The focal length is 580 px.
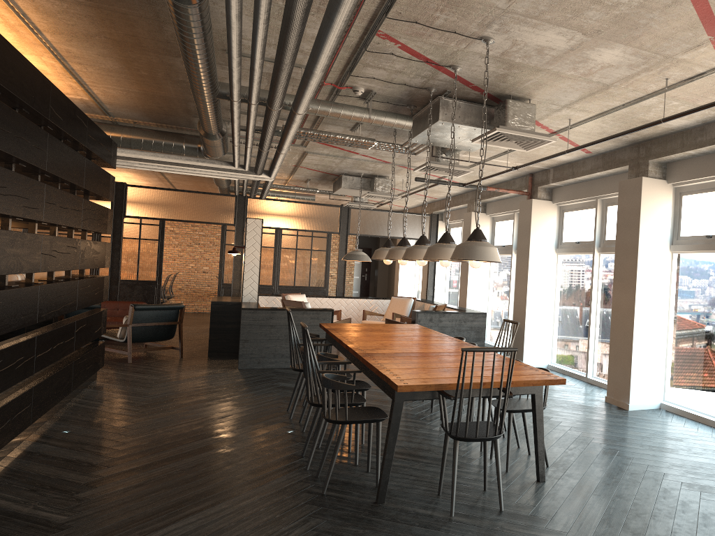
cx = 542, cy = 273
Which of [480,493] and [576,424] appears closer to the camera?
[480,493]

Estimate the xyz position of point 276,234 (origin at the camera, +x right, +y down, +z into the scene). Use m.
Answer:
(-5.81, -0.87, 12.73)

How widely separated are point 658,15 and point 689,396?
432cm

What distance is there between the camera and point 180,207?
11.0m

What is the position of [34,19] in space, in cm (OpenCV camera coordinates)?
(-361, -181, 413)

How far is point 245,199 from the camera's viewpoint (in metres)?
11.5

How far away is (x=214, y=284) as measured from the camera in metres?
15.5

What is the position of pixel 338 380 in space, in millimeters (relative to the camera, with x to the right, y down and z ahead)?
(-1427, 751, 4080)

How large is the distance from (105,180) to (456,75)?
14.6 feet

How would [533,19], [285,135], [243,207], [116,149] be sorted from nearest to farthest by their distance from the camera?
[533,19], [285,135], [116,149], [243,207]

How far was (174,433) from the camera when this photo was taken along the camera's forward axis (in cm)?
483

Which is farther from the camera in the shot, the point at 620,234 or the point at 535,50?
the point at 620,234

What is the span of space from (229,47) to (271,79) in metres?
0.60

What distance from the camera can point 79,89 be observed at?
5867 millimetres

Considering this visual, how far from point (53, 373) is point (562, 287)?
6224 mm

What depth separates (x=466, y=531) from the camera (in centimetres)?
332

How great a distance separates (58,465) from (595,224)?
20.5ft

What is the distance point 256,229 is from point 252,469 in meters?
5.71

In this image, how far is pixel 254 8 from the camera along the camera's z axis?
2909 mm

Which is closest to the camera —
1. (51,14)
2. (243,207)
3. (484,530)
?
(484,530)

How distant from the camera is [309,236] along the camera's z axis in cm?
1305

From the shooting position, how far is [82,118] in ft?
17.3
